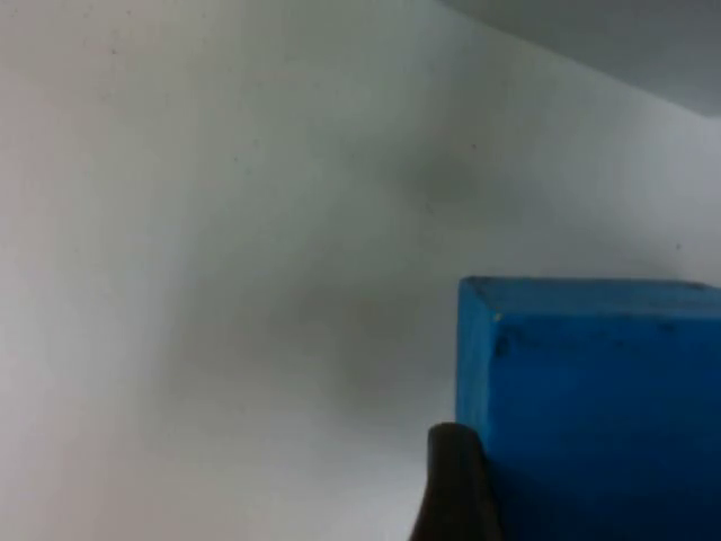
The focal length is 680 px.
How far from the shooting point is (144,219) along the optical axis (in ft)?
0.49

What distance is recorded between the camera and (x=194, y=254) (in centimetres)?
14.9

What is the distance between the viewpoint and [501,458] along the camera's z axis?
101 mm

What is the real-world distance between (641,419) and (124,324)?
0.11 metres

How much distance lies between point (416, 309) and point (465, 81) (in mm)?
48

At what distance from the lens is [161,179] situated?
14.7 centimetres

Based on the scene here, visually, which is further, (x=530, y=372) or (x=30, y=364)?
(x=30, y=364)

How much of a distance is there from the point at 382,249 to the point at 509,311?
0.05 metres

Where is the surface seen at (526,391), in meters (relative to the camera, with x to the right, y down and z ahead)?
(0.024, 0.014, 0.098)

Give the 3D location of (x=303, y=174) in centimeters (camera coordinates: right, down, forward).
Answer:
(-1.2, -2.5, 14.6)

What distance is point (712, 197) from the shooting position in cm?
14.2

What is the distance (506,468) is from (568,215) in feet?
0.21

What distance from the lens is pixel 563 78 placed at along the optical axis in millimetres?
141

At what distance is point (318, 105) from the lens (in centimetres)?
14.4

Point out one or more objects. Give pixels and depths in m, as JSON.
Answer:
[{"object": "blue block", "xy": [592, 407], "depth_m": 0.098}]

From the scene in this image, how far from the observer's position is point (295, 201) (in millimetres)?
146

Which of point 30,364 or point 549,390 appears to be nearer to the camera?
point 549,390

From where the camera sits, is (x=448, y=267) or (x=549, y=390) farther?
(x=448, y=267)
